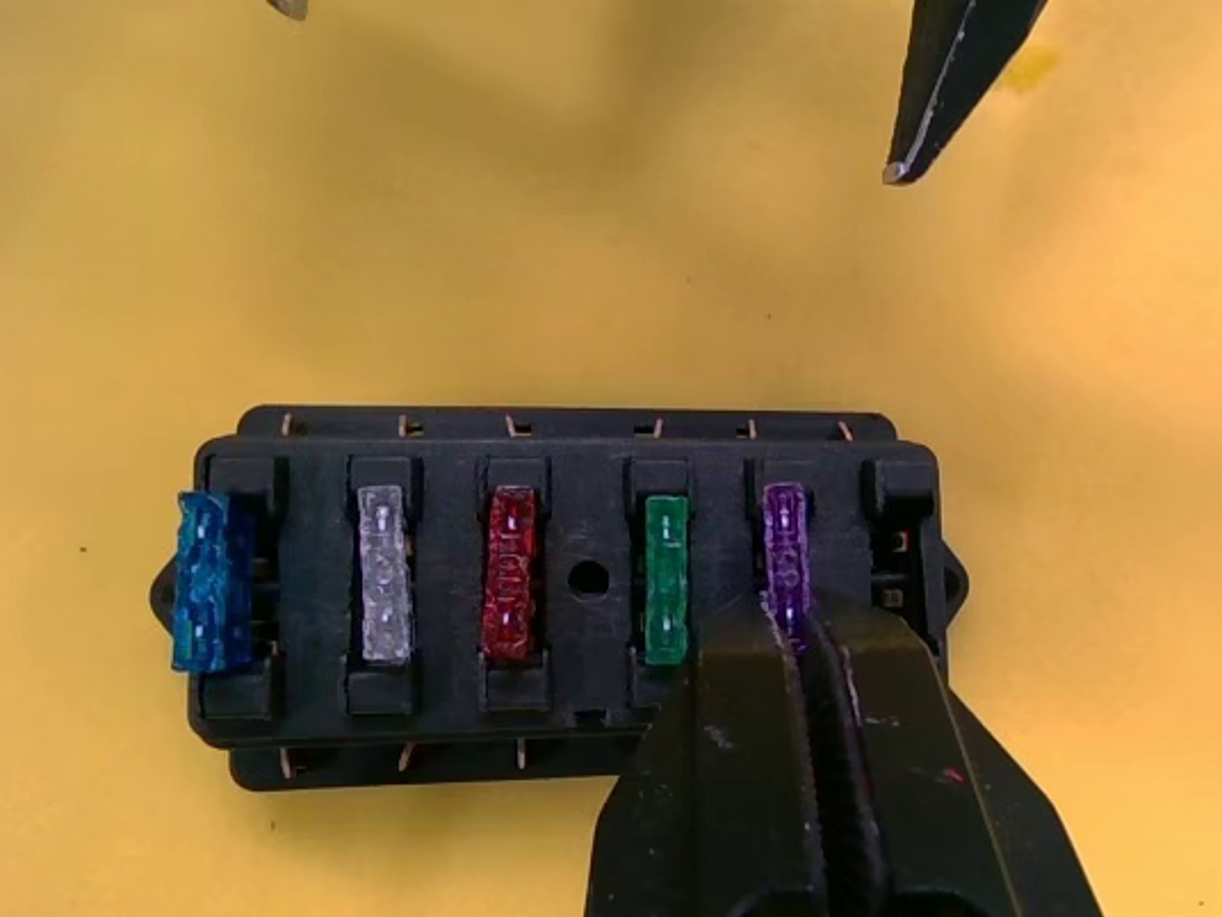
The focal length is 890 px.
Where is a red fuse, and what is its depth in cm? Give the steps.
Pixel: (509, 605)
Endpoints: (507, 662), (511, 487)
Apparent span = √((511 - 507)² + (662 - 487)²) = 175 px
Physical span ≈ 2.1 cm
Distance = focal length · physical span / apparent span = 890 · 2.1 / 175 = 10.7 cm
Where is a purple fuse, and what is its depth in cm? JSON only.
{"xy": [787, 546], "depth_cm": 10.9}
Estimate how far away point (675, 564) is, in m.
0.108
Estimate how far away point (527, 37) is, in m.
0.142
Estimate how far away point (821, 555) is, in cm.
11.5
